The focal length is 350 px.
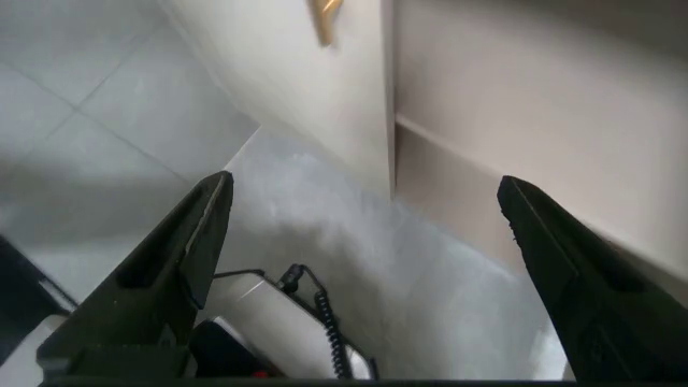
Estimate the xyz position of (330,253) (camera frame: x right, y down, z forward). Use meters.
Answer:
(-0.029, 0.145, 0.845)

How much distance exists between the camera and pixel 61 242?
2.242ft

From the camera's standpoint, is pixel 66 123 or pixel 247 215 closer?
pixel 66 123

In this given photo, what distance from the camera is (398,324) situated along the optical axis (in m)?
0.773

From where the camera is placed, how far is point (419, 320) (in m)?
0.763

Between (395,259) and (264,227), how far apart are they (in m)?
0.340

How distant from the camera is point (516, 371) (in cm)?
69.6

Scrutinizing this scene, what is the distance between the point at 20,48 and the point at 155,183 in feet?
1.159

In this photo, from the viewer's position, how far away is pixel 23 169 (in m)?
0.551

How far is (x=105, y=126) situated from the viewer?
617mm

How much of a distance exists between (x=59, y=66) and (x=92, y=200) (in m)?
0.270

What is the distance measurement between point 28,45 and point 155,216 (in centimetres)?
44.3

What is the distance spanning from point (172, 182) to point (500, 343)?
80.0cm

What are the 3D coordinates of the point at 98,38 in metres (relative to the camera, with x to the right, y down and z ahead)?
(-0.374, -0.237, 0.533)

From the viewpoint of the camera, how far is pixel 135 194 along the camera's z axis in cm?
75.1

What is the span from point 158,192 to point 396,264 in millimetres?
568

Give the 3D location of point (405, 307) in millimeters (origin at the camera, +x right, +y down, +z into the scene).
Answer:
(139, 255, 776)

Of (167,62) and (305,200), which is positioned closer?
(167,62)

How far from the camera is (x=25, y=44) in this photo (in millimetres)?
471

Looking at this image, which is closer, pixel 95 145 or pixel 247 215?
pixel 95 145

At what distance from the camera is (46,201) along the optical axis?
0.611m
